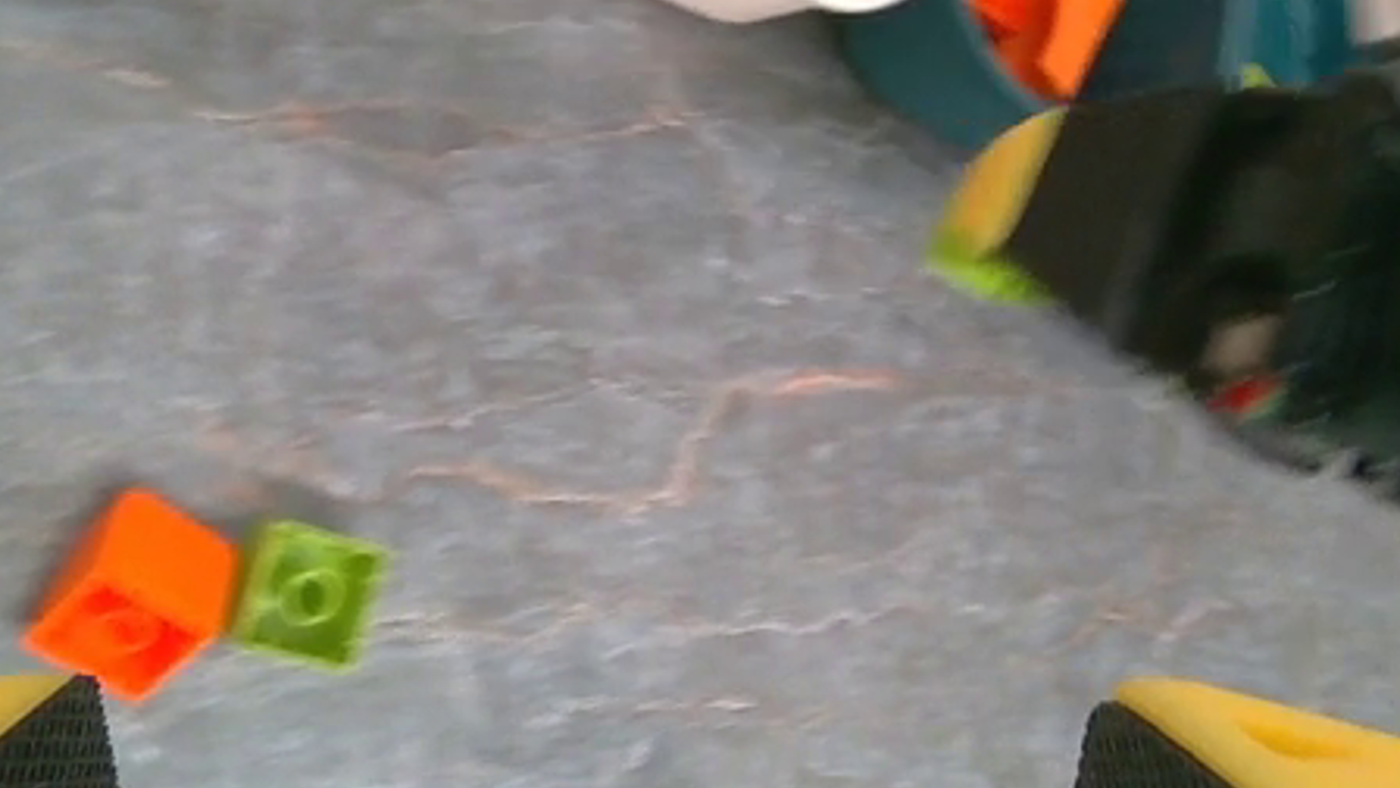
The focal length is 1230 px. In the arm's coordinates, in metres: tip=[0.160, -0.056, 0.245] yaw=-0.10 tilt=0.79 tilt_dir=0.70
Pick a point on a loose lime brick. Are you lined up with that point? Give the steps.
Loose lime brick: at (310, 589)
Going straight down, the gripper lands at: (32, 503)
Error right in the image ~ 0.062 m
Error up in the image ~ -0.024 m
Image right, in the arm's axes = (cos(yaw), sin(yaw)) = (cos(-0.10), sin(-0.10)) = (0.995, -0.100)
Image up, in the arm's axes = (-sin(yaw), cos(yaw)) = (0.100, 0.995)
Move = error right * image right + error up * image up = 0.062 * (0.995, -0.100) + (-0.024) * (0.100, 0.995) = (0.059, -0.030) m
Target = tip + move = (0.160, -0.056) + (0.059, -0.030) = (0.219, -0.086) m
Distance to move = sqrt(0.059**2 + (-0.030)**2) = 0.066 m
Lined up (within 0.02 m)? 0.066 >= 0.02, so no
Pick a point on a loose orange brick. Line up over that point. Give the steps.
Loose orange brick: at (132, 592)
Going straight down, the gripper lands at: (32, 503)
Error right in the image ~ 0.016 m
Error up in the image ~ -0.019 m
Image right, in the arm's axes = (cos(yaw), sin(yaw)) = (cos(-0.10), sin(-0.10)) = (0.995, -0.100)
Image up, in the arm's axes = (-sin(yaw), cos(yaw)) = (0.100, 0.995)
Move = error right * image right + error up * image up = 0.016 * (0.995, -0.100) + (-0.019) * (0.100, 0.995) = (0.014, -0.021) m
Target = tip + move = (0.160, -0.056) + (0.014, -0.021) = (0.174, -0.077) m
Distance to move = sqrt(0.014**2 + (-0.021)**2) = 0.025 m
Lined up before the move (within 0.02 m)? 0.025 >= 0.02, so no
